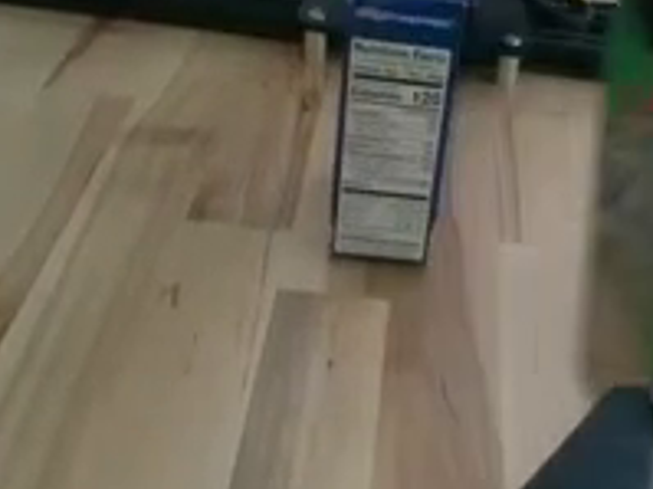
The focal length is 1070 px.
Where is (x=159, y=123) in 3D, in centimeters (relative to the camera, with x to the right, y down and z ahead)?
(-7.6, -5.8, 53.0)

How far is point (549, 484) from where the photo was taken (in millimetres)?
77

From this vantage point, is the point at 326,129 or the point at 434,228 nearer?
the point at 434,228

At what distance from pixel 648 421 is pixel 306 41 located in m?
0.530

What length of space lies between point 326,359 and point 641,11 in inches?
8.47

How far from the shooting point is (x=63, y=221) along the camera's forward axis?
18.12 inches

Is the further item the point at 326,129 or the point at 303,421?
the point at 326,129

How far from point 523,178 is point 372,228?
0.357 ft

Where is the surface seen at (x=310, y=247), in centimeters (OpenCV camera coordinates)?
(-0.5, 0.1, 45.5)

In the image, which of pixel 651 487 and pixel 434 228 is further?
pixel 434 228

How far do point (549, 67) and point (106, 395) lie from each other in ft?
1.127

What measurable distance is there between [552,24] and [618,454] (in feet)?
1.891

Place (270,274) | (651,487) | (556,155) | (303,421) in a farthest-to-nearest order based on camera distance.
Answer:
(556,155) > (270,274) > (303,421) > (651,487)

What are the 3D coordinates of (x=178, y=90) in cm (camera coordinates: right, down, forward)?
(-7.0, -7.7, 55.8)

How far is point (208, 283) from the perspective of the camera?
1.416 feet

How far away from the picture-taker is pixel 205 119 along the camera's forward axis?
0.536 metres

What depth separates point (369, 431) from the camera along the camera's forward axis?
37.0 centimetres

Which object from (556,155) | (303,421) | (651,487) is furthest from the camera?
(556,155)

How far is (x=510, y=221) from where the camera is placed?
1.574 feet

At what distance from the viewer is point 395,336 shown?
41.2cm

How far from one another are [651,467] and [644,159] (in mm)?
154

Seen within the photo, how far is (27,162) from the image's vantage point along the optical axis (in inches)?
19.50

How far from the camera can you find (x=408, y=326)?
16.39 inches
